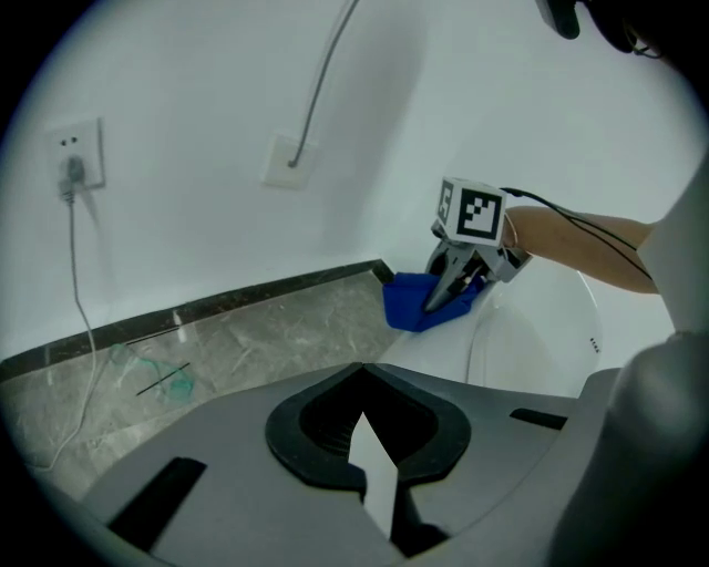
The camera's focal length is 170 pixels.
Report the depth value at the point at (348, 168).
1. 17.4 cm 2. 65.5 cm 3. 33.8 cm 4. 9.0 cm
3

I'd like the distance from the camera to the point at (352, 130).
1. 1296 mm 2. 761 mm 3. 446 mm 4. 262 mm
4

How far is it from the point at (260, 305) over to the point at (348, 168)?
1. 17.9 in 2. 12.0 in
1

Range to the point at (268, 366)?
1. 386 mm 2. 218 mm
1

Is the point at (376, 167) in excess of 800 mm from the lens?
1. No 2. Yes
1

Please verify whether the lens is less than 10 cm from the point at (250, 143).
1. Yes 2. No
2

